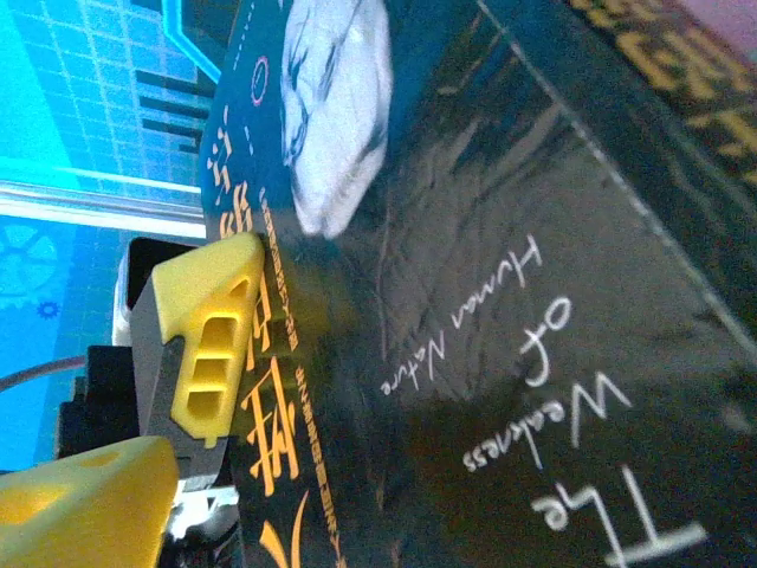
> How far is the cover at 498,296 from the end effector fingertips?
0.049 m
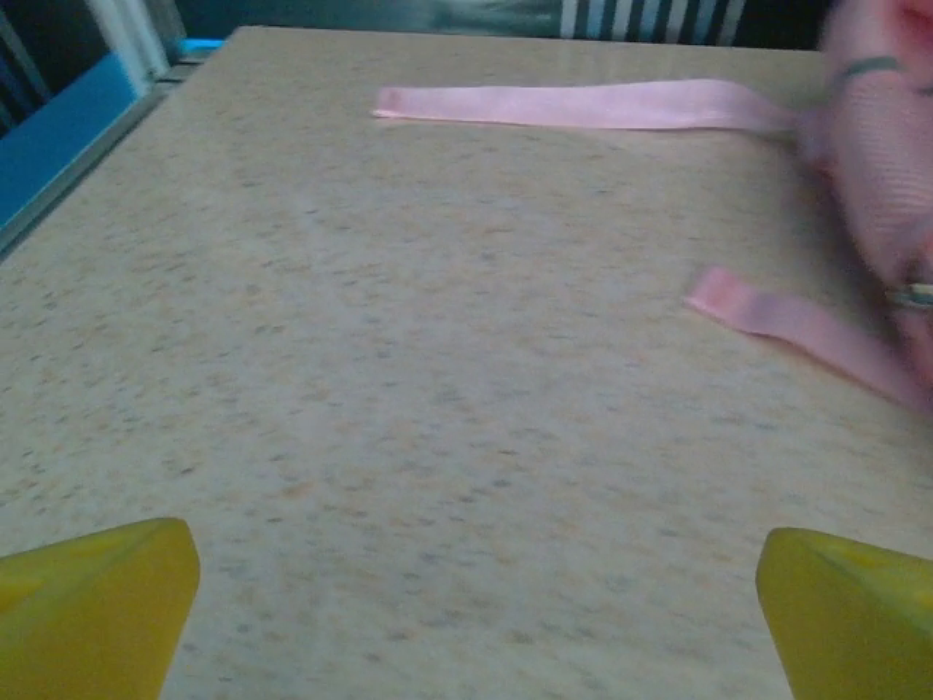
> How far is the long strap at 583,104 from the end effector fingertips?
0.304 m
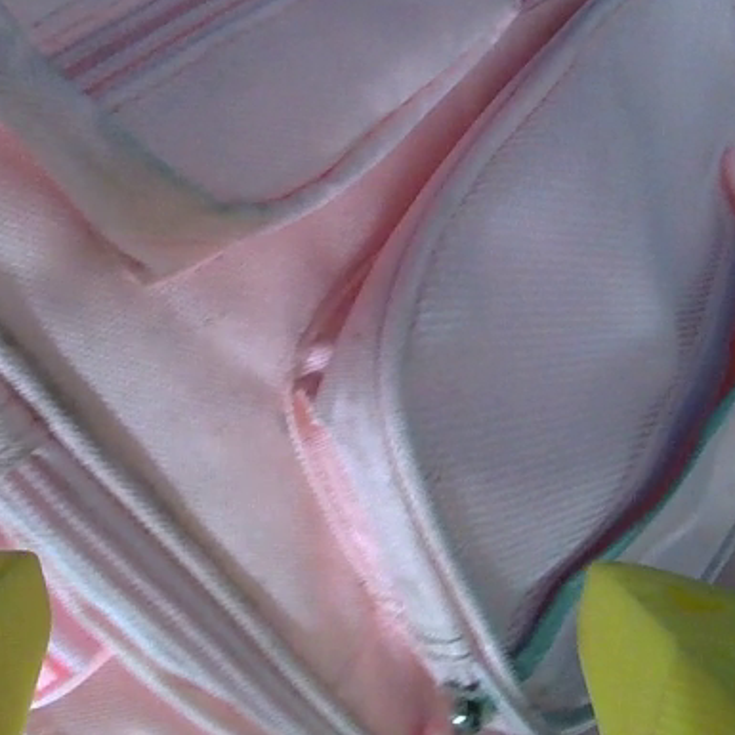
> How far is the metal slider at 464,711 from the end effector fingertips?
0.077 m
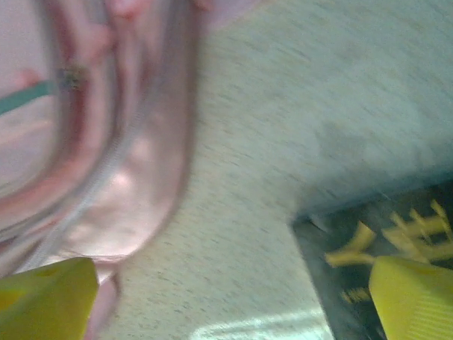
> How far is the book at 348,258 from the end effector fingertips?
0.108 m
